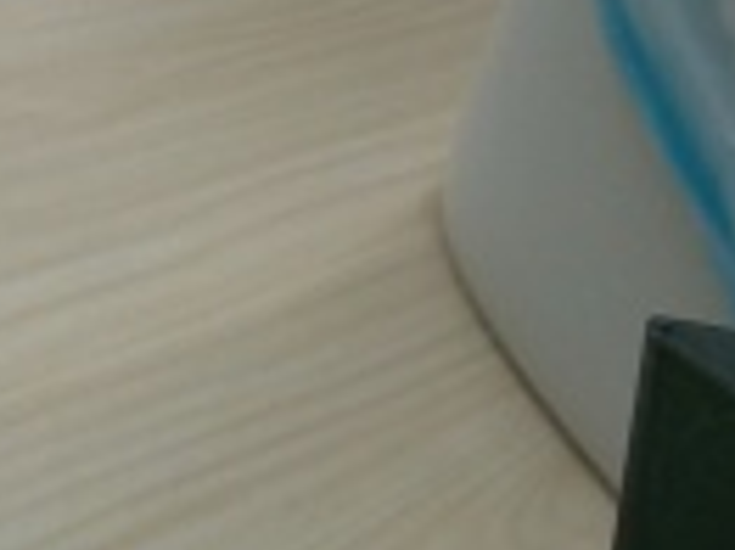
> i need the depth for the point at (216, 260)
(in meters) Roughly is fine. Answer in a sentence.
The depth at the point at (216, 260) is 0.30 meters.
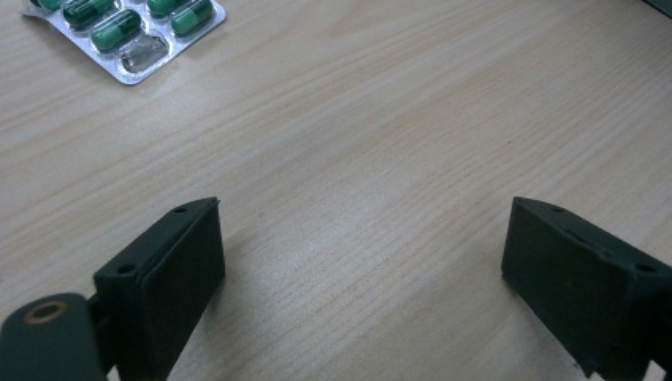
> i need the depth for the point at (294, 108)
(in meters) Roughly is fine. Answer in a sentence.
The depth at the point at (294, 108) is 0.13 meters.
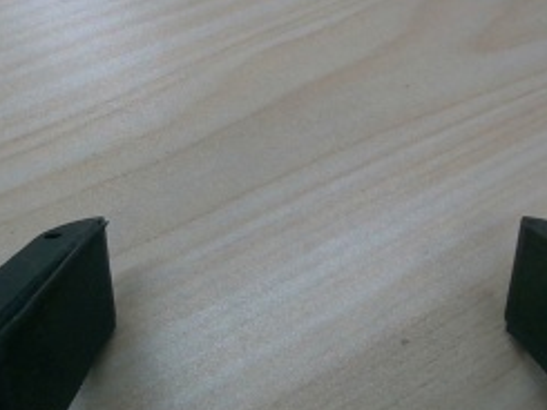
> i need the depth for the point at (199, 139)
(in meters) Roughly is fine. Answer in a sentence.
The depth at the point at (199, 139) is 0.13 meters.
